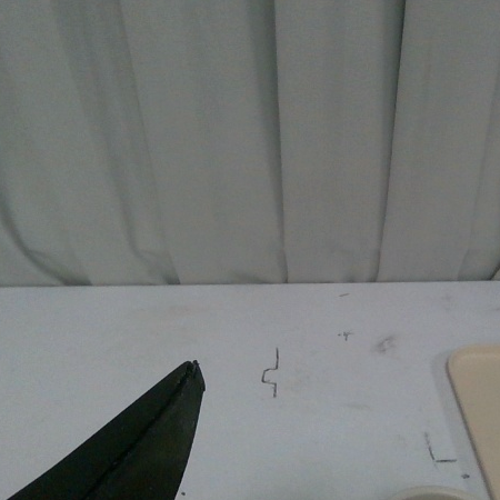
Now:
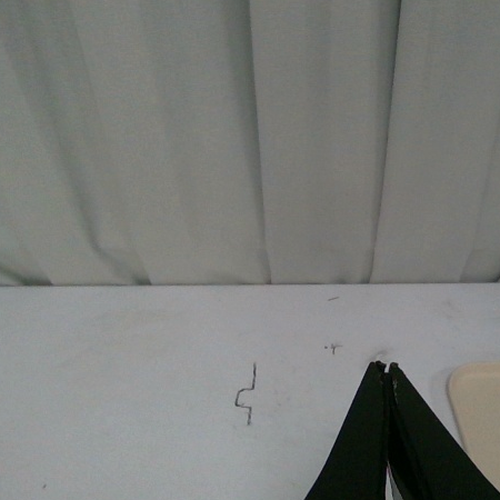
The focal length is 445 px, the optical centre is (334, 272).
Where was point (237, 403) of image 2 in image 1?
[263, 380]
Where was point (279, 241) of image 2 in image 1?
[296, 243]
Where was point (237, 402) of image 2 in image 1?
[263, 379]
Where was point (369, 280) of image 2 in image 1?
[376, 279]
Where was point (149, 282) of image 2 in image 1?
[178, 282]
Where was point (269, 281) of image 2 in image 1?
[286, 280]
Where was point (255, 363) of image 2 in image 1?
[277, 348]
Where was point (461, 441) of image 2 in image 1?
[459, 409]
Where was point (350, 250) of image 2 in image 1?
[359, 250]
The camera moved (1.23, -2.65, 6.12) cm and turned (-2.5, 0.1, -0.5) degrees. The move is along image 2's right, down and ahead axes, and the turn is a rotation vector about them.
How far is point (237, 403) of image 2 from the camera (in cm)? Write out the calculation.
Match in image 1: (263, 380)
Lens distortion: small
Without the rotation = (263, 380) rotated by (2.5, -0.1, 0.5) degrees = (262, 359)
Parallax in y = 359 - 403 = -44 px
Pixels from centre = 359 - 272 = 87 px
Depth = (focal length * move down - pixels from centre * move ahead) / parallax = (445 * (-2.65) - 87 * 6.12) / (-44) = (-1179.25 - 532.44) / (-44) = -1711.69 / (-44) = 38.9 cm
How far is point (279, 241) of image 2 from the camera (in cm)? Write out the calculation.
Match in image 1: (296, 243)
Lens distortion: small
Without the rotation = (296, 243) rotated by (2.5, -0.1, 0.5) degrees = (295, 223)
Parallax in y = 223 - 241 = -18 px
Pixels from centre = 223 - 272 = -49 px
Depth = (focal length * move down - pixels from centre * move ahead) / parallax = (445 * (-2.65) - (-49) * 6.12) / (-18) = (-1179.25 - (-299.88)) / (-18) = -879.37 / (-18) = 48.9 cm
